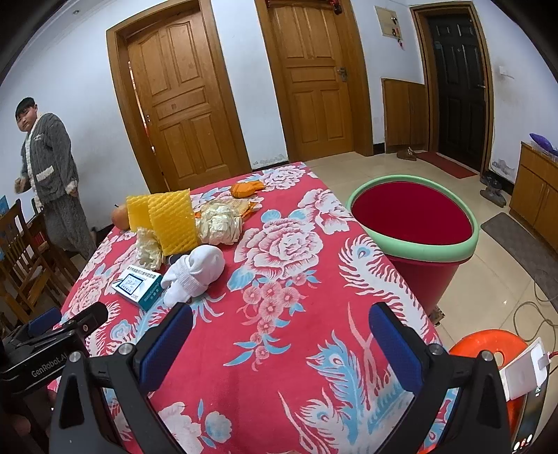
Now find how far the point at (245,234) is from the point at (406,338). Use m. 0.258 meters.
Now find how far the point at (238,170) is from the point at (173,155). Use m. 0.702 meters.
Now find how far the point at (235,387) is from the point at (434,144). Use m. 3.066 meters.
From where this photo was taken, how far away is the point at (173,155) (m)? 1.819 meters.
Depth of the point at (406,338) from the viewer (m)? 0.071 meters.
